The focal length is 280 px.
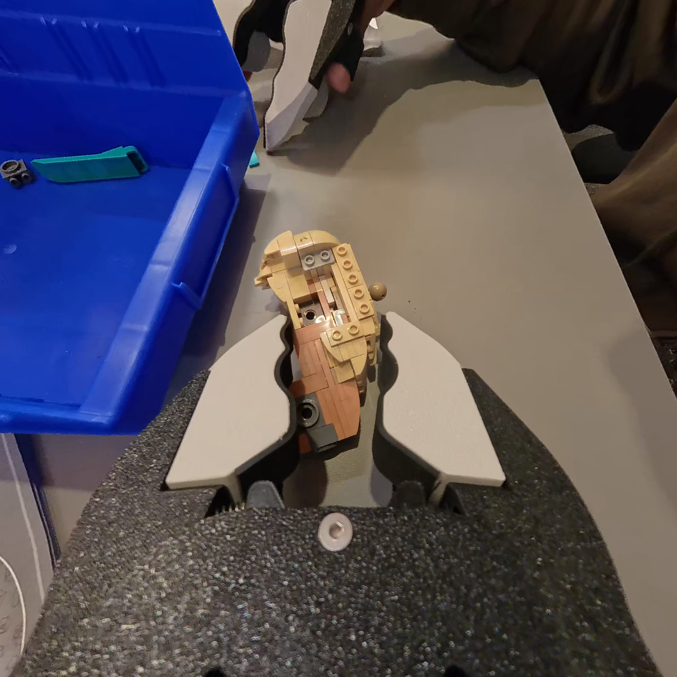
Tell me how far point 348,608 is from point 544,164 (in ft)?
1.010

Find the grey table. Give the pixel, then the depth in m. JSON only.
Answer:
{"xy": [458, 238], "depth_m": 0.200}

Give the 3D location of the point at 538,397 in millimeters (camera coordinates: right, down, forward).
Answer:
(111, 33, 158)

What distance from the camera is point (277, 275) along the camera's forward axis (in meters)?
0.146

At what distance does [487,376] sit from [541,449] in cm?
10.1

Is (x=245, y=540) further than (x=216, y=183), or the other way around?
(x=216, y=183)

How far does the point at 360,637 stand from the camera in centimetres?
3.9

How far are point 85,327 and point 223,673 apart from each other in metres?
0.193

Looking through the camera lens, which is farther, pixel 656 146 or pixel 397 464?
pixel 656 146

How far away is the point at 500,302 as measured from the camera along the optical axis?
0.181 meters

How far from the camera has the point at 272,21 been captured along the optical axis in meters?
0.208

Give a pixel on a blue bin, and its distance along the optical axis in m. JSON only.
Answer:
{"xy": [121, 278], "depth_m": 0.181}

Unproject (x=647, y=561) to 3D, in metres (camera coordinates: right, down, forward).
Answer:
(0.141, 0.102, 0.130)

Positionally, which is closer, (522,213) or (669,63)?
(522,213)

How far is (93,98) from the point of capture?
185mm

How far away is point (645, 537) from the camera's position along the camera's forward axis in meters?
0.133

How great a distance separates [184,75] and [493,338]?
24.3cm

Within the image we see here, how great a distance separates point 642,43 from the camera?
23.7 centimetres

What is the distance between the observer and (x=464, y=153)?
23.3 centimetres
